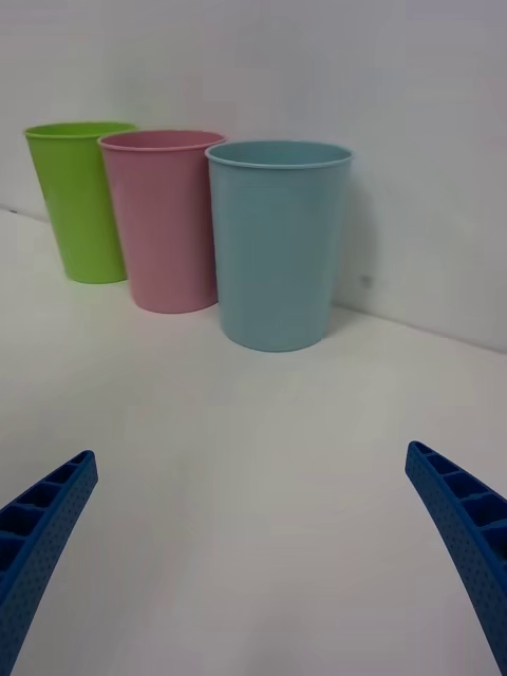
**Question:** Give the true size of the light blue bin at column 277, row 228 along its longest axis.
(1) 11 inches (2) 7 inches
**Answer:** 1

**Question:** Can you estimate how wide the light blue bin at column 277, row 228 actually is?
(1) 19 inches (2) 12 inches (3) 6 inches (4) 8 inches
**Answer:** 3

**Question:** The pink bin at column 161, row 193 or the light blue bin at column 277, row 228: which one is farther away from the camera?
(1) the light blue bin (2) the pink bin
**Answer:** 2

